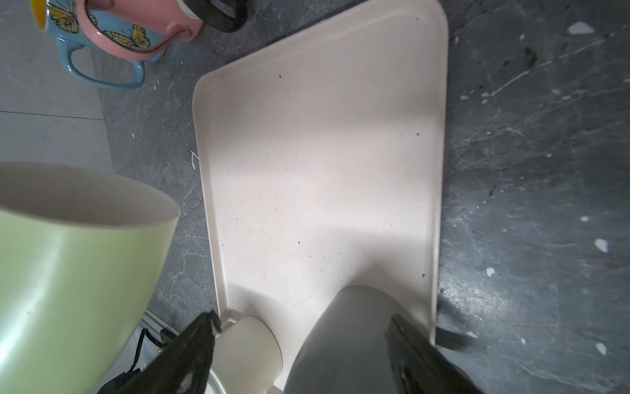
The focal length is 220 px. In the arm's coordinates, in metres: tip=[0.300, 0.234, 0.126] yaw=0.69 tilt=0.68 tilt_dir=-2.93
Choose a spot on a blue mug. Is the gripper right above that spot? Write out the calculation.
Blue mug: pixel (63, 35)
Spot straight below the gripper: (375, 241)
Error right in the picture ~ -0.322 m
Error up in the picture ~ 0.191 m
Picture right, in the arm's axes = (cos(yaw), sin(yaw)) = (cos(0.69), sin(0.69)) = (0.771, 0.637)
Picture up, in the arm's axes = (-sin(yaw), cos(yaw)) = (-0.637, 0.771)
Move = error right * picture right + error up * picture up = -0.322 * (0.771, 0.637) + 0.191 * (-0.637, 0.771) = (-0.370, -0.058) m
New position = tip + move = (0.300, 0.234) + (-0.370, -0.058) = (-0.070, 0.176) m
Length of the move = sqrt((-0.370)**2 + (-0.058)**2) = 0.375 m
Lined up (within 0.02 m)? 0.375 >= 0.02, so no
